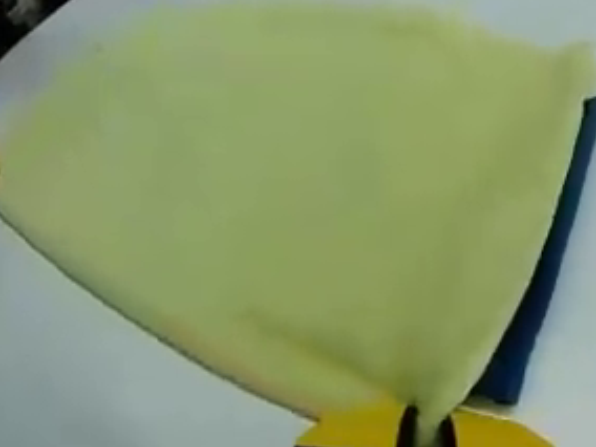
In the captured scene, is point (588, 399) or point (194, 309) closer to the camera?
point (588, 399)

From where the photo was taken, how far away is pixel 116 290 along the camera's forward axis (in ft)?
0.56

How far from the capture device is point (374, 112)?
0.612 ft

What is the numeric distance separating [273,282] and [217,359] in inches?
1.30

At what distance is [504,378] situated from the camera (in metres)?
0.11

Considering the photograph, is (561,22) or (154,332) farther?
(561,22)

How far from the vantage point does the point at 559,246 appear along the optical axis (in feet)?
0.42

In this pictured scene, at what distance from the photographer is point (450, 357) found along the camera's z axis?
11.3 centimetres

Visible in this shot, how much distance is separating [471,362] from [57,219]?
204mm

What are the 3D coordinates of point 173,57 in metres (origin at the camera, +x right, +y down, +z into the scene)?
(-0.089, -0.108, 0.277)

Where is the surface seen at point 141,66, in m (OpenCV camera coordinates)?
(-0.115, -0.106, 0.285)

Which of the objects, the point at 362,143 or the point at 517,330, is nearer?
the point at 517,330

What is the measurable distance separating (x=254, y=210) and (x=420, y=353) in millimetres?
85

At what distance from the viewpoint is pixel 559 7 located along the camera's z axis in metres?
0.23

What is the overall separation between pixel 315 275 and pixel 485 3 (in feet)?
0.73

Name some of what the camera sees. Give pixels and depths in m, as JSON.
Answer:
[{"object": "yellow garment", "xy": [275, 185], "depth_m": 0.177}, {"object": "blue strip", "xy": [550, 250], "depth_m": 0.127}]

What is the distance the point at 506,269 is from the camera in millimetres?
121

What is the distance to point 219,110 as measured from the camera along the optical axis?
0.725 ft
